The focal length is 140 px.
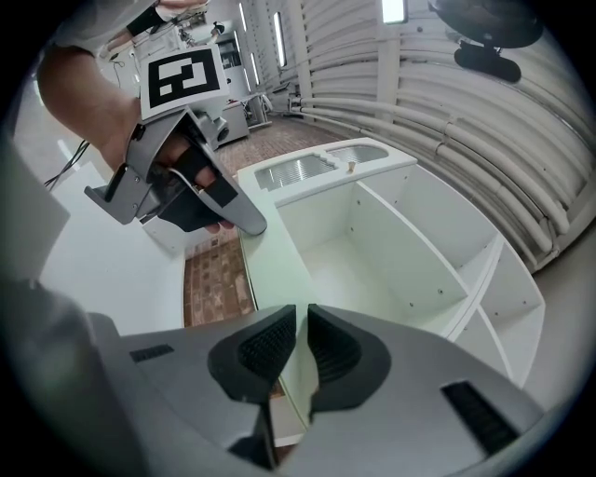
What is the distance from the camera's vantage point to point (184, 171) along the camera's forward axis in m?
0.09

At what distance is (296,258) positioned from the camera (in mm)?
140

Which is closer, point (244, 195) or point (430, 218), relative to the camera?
point (244, 195)

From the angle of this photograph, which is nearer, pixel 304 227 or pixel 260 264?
pixel 260 264

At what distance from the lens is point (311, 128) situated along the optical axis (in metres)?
1.96

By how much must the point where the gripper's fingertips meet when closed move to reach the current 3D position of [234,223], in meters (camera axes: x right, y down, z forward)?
(-0.058, -0.067, 0.022)

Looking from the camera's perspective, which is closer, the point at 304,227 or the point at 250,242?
the point at 250,242

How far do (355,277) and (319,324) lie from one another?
16.14 inches

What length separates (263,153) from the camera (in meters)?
1.44

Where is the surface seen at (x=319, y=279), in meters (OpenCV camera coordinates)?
(0.063, 0.144, 0.466)

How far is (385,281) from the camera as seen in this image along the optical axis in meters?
0.41

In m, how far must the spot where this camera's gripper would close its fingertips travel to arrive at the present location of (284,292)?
0.02

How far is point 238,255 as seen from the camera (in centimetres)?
65.0

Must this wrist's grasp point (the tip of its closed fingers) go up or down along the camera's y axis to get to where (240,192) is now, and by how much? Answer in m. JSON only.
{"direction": "up", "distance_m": 0.093}

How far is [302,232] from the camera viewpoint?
0.45 m

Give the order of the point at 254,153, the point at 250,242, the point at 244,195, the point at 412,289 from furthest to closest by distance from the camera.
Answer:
the point at 254,153
the point at 412,289
the point at 250,242
the point at 244,195

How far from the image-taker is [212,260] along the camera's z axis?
2.142 ft

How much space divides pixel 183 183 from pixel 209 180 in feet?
0.10

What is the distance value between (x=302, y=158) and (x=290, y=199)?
0.26m

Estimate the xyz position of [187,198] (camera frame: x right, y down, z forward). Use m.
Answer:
(-0.112, -0.038, 0.114)

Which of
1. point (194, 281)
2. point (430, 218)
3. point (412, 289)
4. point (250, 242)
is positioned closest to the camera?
point (250, 242)

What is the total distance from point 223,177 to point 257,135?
2.67m

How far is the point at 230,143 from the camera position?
2043 mm

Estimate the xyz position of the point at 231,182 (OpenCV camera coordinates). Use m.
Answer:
(-0.058, -0.047, 0.106)

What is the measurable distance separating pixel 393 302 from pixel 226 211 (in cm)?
50.3

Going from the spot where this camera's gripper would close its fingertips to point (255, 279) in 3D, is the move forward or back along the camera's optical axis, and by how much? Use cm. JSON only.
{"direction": "forward", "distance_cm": 2.4}

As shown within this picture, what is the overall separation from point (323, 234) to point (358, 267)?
0.573 ft
